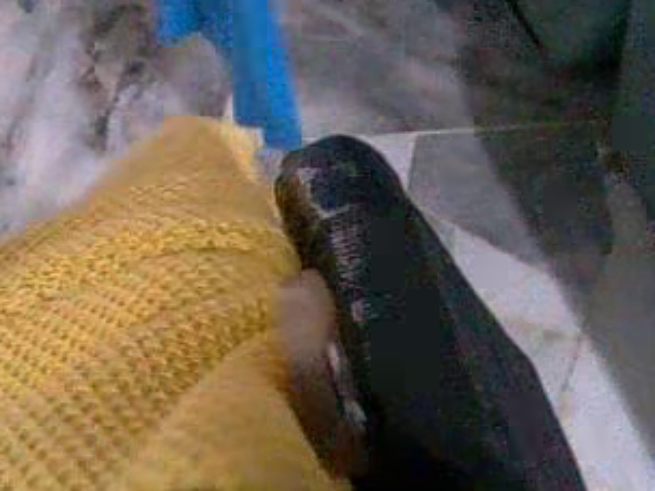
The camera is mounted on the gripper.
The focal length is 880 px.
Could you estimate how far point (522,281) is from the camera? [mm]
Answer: It's roughly 1003 millimetres from the lens.
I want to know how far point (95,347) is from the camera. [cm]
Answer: Its depth is about 6.8 centimetres.
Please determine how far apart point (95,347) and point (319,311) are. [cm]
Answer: Just about 1.8 centimetres.
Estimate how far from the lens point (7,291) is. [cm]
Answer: 8.1 centimetres from the camera.
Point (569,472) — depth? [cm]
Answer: 7.0 centimetres.
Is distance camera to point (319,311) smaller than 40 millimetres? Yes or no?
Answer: No.
